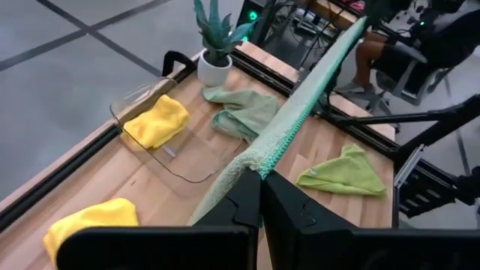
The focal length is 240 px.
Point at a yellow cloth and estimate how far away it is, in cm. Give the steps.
Pixel: (155, 126)
Edges: (129, 145), (181, 105)
Size in the image = √((181 − 129)² + (145 − 105)²) = 66 px
Actual size ≈ 15.3 cm
Depth = focal length × actual size / size in the image = 240 × 15.3 / 66 = 55.6 cm
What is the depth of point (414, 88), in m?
2.050
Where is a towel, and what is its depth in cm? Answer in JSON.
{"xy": [343, 175], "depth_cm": 69.7}
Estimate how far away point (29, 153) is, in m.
1.284
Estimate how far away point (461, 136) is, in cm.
291.2
